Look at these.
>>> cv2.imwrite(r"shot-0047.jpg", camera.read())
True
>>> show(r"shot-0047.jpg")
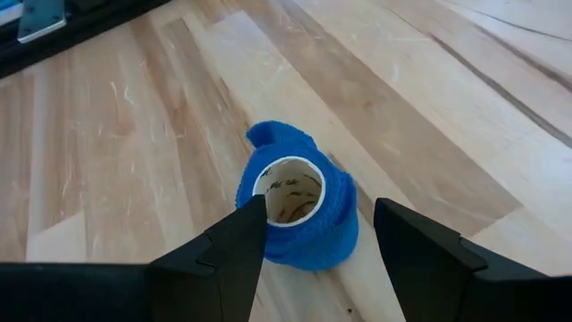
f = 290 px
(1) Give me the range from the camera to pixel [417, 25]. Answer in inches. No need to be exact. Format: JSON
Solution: {"value_in": 9}
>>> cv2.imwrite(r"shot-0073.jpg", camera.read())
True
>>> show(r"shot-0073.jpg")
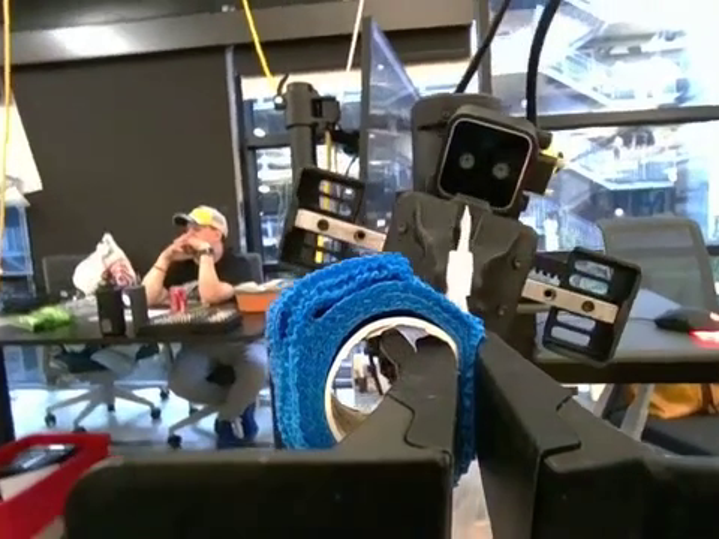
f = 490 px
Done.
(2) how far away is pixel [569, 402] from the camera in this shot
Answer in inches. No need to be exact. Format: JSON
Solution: {"value_in": 3}
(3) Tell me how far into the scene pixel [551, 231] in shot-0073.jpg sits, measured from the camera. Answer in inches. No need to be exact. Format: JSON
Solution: {"value_in": 122}
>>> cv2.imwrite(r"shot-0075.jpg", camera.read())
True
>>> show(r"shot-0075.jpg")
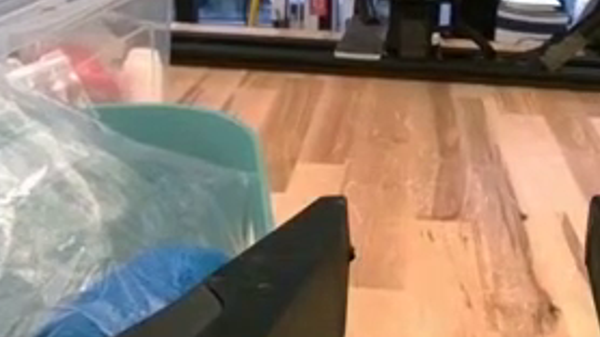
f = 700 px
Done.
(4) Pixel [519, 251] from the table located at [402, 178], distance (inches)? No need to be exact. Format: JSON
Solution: {"value_in": 4}
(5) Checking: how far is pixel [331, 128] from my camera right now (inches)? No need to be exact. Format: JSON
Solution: {"value_in": 23}
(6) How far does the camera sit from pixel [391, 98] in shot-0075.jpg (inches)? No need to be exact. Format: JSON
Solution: {"value_in": 25}
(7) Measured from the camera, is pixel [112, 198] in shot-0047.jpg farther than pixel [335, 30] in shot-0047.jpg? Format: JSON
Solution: {"value": false}
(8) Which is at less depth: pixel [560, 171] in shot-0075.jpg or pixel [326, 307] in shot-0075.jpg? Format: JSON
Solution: {"value": "pixel [326, 307] in shot-0075.jpg"}
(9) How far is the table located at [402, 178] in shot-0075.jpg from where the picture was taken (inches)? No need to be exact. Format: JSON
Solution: {"value_in": 19}
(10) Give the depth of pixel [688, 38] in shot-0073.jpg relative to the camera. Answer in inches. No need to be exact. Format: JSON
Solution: {"value_in": 112}
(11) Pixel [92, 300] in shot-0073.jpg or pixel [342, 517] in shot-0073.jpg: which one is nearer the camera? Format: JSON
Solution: {"value": "pixel [342, 517] in shot-0073.jpg"}
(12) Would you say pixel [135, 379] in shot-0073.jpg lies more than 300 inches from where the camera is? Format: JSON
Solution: {"value": false}
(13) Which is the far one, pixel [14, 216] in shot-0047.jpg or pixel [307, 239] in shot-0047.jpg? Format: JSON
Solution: {"value": "pixel [14, 216] in shot-0047.jpg"}
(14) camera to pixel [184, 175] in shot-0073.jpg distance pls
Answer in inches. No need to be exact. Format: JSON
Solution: {"value_in": 123}
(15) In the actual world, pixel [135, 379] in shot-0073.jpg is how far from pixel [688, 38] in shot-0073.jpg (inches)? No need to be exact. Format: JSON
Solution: {"value_in": 156}
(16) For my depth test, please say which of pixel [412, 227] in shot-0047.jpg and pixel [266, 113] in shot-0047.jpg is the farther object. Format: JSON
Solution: {"value": "pixel [266, 113] in shot-0047.jpg"}
